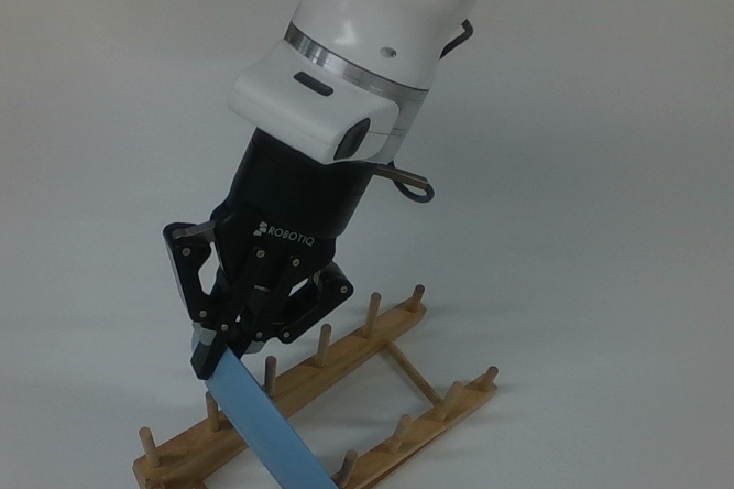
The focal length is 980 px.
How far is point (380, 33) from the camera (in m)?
0.511
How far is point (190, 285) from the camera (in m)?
0.588
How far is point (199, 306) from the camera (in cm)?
59.9
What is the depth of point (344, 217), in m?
0.575
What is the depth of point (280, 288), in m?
0.605
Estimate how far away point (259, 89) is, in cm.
49.2
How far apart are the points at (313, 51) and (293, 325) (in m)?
0.182
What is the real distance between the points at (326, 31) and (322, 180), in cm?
8.1
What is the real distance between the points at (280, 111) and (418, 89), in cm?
9.1
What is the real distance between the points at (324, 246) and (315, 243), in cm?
0.6
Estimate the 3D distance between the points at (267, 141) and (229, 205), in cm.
4.7
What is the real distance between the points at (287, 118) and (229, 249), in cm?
11.7
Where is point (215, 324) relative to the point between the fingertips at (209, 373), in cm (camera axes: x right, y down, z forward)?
0.6, -3.3, -3.4
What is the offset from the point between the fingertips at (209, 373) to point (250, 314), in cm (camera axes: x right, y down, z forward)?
2.7, -3.9, -1.2
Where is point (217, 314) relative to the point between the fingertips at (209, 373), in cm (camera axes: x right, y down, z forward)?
0.8, -3.9, -3.6
